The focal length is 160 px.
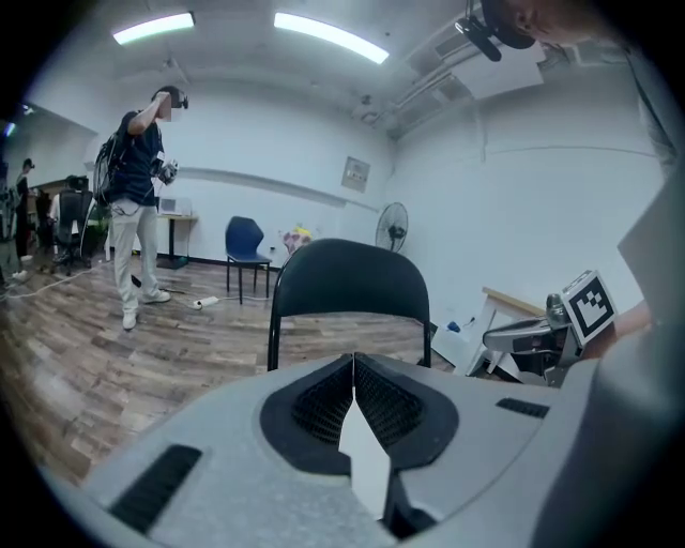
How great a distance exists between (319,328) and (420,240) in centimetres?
169.9

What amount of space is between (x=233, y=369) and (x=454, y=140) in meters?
3.165

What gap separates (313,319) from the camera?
4.789ft

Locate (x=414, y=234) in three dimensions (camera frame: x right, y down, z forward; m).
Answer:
(0.954, -0.558, 2.151)

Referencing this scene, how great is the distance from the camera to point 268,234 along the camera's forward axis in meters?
2.404

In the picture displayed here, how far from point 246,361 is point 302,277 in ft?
2.748

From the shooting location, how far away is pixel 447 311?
1.613 metres

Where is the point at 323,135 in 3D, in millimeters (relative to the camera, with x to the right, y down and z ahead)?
(-372, -2240, 2121)

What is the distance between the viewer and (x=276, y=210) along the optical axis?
7.685 feet

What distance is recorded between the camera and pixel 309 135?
2053 millimetres

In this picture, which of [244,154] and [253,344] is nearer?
[253,344]

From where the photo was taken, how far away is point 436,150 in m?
1.806

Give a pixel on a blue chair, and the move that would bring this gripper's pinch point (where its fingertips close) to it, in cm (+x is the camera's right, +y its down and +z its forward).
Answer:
(245, 241), offset (-113.0, -42.1, 149.9)

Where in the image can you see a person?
(138,203)

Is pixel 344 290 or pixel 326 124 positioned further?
pixel 326 124

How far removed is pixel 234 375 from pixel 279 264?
2.114 m

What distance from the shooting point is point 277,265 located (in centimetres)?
259.2

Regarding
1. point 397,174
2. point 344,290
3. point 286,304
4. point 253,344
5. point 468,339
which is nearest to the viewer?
point 286,304

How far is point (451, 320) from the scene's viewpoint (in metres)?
1.558
